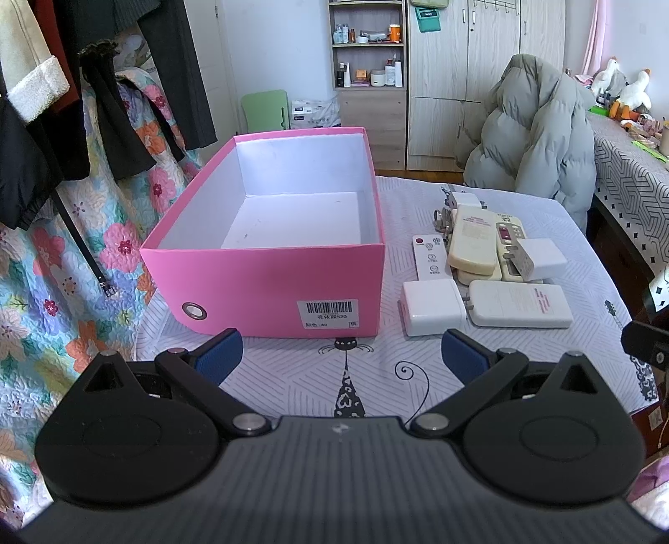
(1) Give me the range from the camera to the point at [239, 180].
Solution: 47.7 cm.
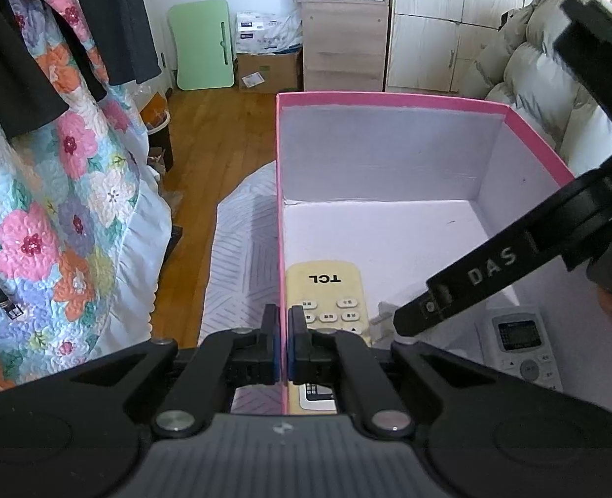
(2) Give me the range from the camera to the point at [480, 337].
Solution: 24.1 cm.
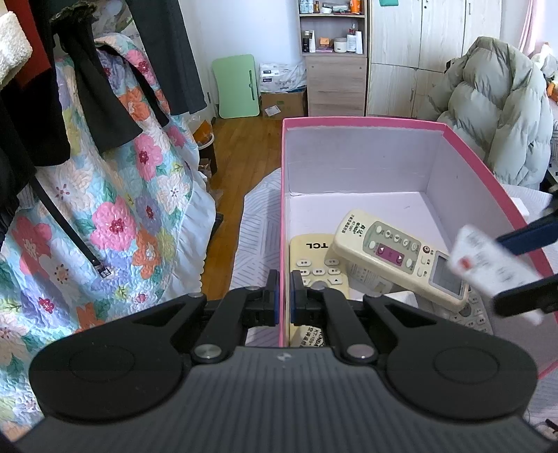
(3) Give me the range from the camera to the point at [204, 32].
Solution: 176.7 cm.
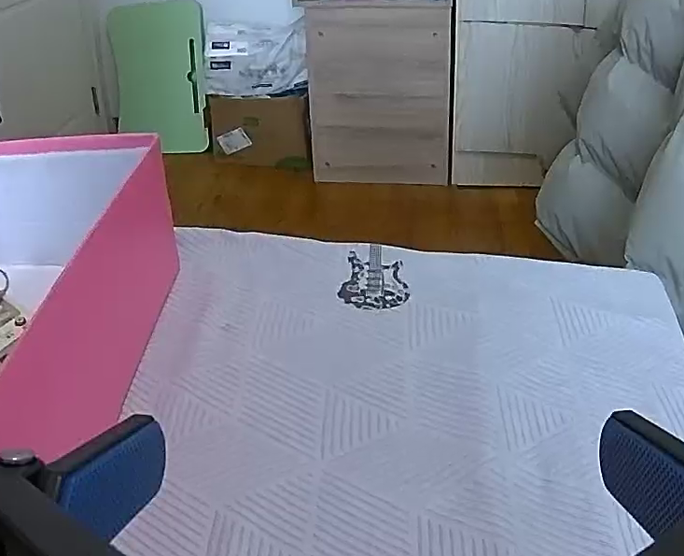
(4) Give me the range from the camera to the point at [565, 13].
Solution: 191.3 cm.
